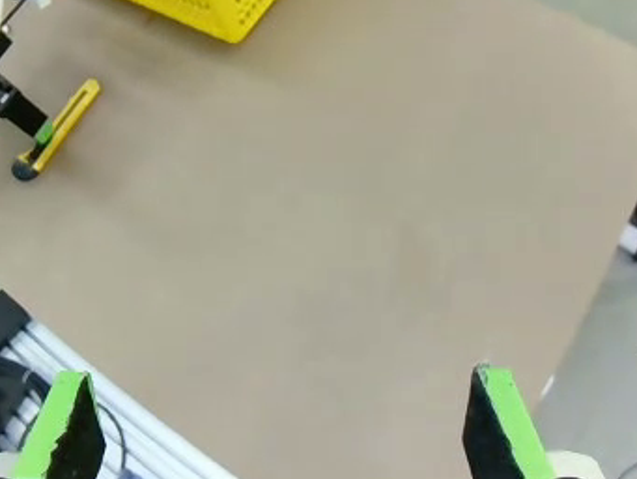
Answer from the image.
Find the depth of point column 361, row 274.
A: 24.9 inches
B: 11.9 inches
A
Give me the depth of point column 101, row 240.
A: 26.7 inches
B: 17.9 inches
A
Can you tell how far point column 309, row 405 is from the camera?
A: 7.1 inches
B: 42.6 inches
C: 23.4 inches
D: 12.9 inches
C
